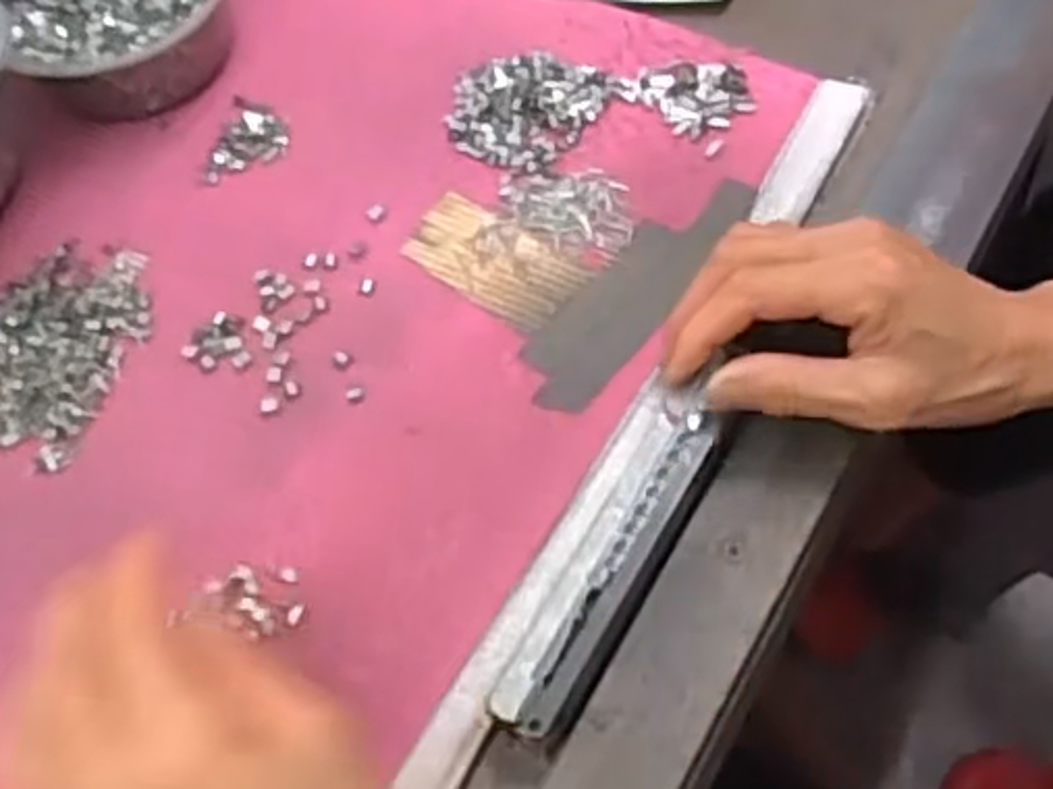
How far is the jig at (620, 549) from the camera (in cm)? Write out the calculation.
Edge pixels: (699, 410), (514, 738)
Actual size ≈ 12.7 cm
Size in pixels = sqrt((699 - 514)^2 + (738 - 410)^2) = 377 px
Focal length ≈ 1230 px
Depth = focal length * actual size / size in pixels = 1230 * 12.7 / 377 = 41.4 cm
